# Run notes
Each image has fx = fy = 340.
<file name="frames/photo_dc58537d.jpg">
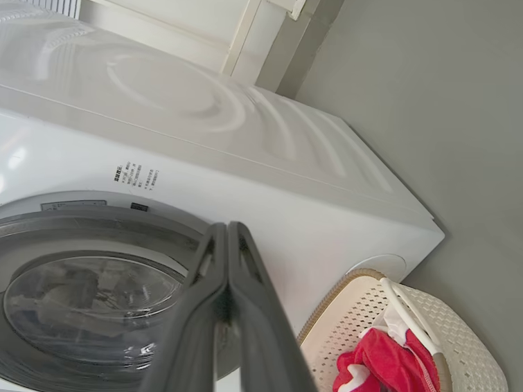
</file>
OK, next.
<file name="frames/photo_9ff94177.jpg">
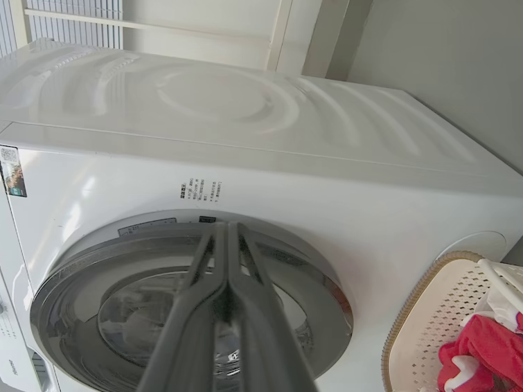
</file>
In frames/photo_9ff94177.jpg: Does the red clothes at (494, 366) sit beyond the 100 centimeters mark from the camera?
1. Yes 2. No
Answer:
2
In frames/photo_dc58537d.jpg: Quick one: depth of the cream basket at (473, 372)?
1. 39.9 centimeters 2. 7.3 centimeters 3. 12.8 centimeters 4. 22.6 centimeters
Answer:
1
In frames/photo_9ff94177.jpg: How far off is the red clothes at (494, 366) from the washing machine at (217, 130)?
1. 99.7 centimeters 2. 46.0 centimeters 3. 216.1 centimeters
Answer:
2
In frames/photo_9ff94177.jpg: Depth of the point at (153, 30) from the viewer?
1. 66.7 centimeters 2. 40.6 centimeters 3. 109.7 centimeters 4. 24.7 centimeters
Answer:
3
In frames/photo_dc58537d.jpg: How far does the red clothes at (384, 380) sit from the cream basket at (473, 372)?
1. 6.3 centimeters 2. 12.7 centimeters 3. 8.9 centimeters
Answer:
2
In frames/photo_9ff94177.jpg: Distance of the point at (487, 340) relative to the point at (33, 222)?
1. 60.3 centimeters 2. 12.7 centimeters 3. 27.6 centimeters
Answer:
1
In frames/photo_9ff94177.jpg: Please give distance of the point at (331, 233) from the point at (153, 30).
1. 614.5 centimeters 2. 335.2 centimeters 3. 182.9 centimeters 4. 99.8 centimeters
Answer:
4
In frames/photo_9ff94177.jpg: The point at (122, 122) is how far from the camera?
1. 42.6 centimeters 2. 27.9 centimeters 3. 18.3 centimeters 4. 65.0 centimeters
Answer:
1
